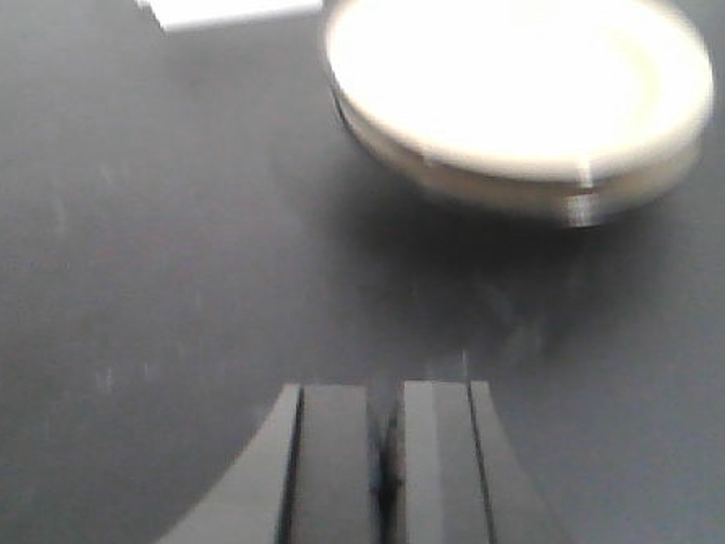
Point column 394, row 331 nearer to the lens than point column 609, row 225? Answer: yes
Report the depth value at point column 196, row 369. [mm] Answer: 392 mm
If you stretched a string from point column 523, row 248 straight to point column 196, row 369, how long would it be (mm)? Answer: 194 mm
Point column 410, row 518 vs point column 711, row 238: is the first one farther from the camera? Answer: no
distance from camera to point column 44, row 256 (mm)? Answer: 447 mm
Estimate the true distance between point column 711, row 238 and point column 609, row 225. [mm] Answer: 58 mm
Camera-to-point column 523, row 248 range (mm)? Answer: 456 mm
